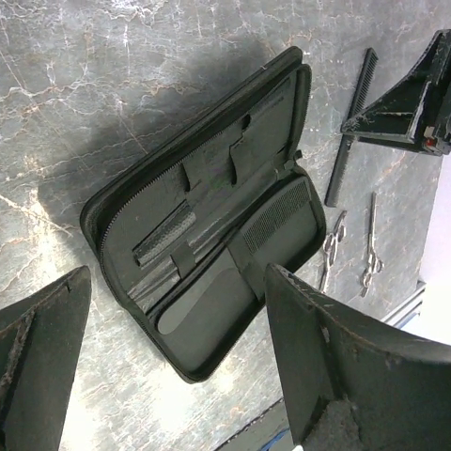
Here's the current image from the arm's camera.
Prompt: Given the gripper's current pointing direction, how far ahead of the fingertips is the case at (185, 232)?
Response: 0.090 metres

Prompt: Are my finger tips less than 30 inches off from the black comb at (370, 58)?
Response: yes

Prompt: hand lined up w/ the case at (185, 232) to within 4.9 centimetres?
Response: no

